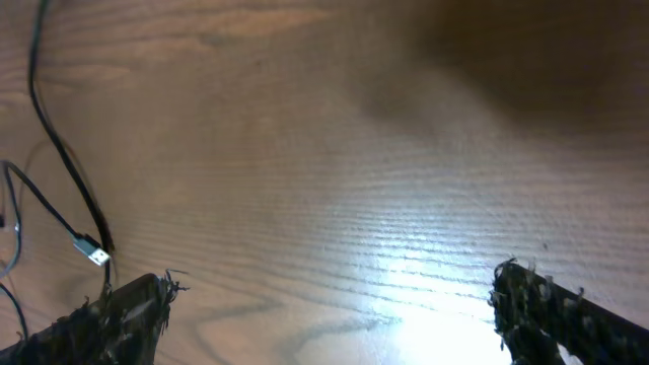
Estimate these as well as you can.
1. What distance is the surface at <143, 54> from the camera at, in millimeters? Don't use digits.
two hundred fifty-six millimetres
2. camera to the surface at <186, 212> distance pls
(Unit: millimeters) Don't use digits.
two hundred sixty millimetres
3. Need depth of the surface at <308, 174> from the camera. (Unit: millimeters) Don't use digits.
two hundred six millimetres
4. Is the surface at <550, 28> or the surface at <148, 29> the nearer one?
the surface at <550, 28>
5. Range to the surface at <459, 291>, in millimeters? Don't use digits.
one hundred seventy-five millimetres
6. Tell me how far it is between the surface at <186, 212> and the surface at <550, 28>. (Unit: millimeters) Don't use digits.
two hundred fifty-five millimetres
7. Quick one: depth of the surface at <280, 239>, in millimeters? Don't use digits.
two hundred twenty-three millimetres
